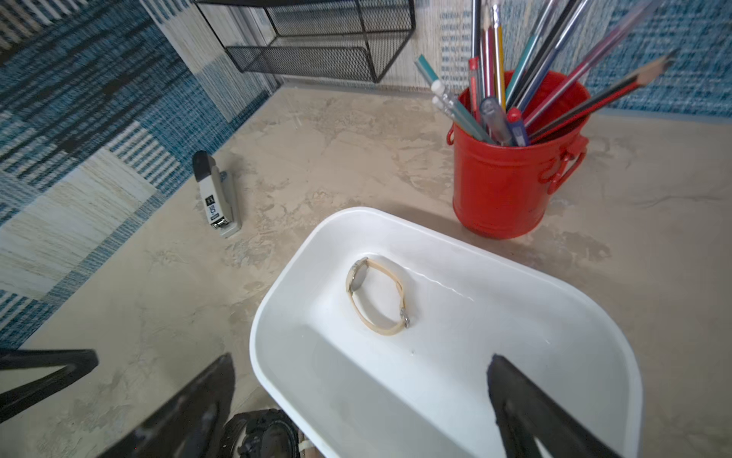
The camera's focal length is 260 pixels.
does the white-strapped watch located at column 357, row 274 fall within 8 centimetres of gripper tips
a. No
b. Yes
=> a
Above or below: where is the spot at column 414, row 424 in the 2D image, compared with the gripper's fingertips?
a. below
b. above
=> a
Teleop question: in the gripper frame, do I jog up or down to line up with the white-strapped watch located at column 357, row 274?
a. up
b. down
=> b
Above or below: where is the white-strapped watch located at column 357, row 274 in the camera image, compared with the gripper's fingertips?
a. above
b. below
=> a
